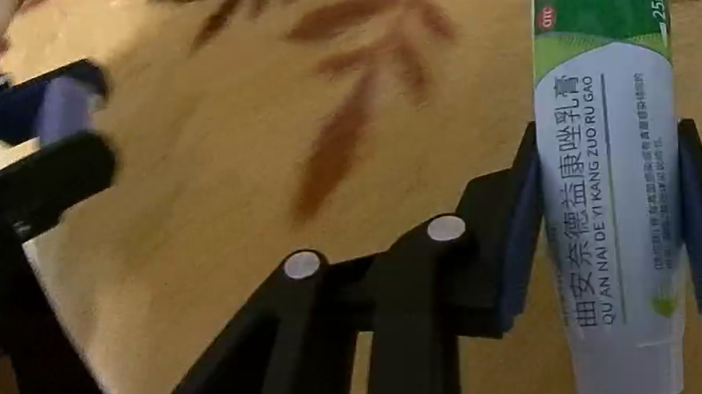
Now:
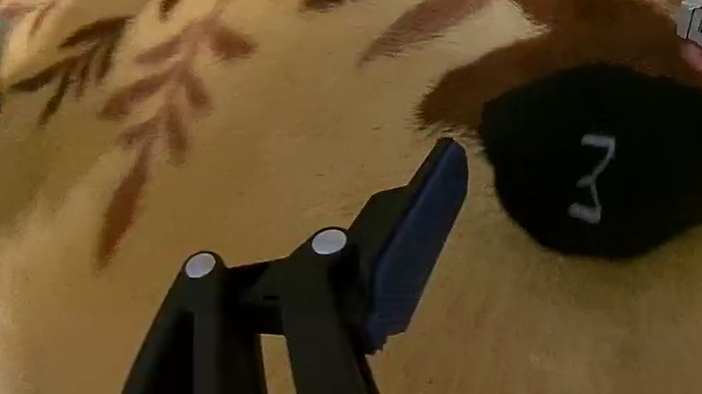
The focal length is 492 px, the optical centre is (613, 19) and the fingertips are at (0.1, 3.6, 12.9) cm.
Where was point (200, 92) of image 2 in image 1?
[441, 21]
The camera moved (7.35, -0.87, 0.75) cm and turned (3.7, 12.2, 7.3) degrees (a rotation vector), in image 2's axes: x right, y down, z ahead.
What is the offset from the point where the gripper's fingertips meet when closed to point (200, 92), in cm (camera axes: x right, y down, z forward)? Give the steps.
In image 1: (441, 21)
Lens distortion: too large to triangulate
Depth by eye ~ 14.6 cm
Right of the camera ~ -16.9 cm
Down from the camera ~ 3.0 cm
From the fingertips = (right, down, depth) - fingertips = (-16.9, 3.0, 14.6) - (0.1, 3.6, 12.9) = (-17.0, -0.6, 1.7) cm
Between the fingers? no
